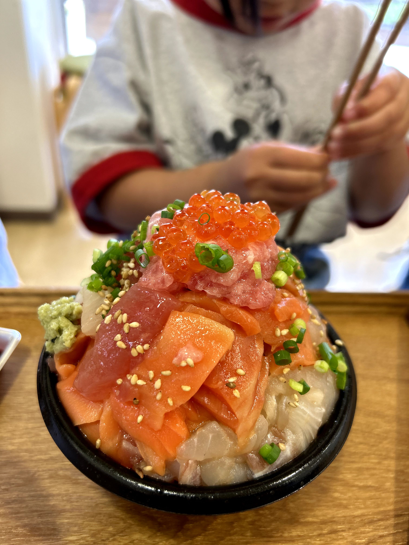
What's the real length of the ikura cluster @ (x=210, y=228), longest dimension? No need to be exact. Spell it out.
Six centimetres.
What's the real length of the chopped green onion @ (x=214, y=257), longest dimension? No need to be exact. Spell it out.
Two centimetres.
If I'm looking through this camera, how far away is the red sleeve @ (x=104, y=180)? No need to be exact. Spell it out.
Forty-eight centimetres.
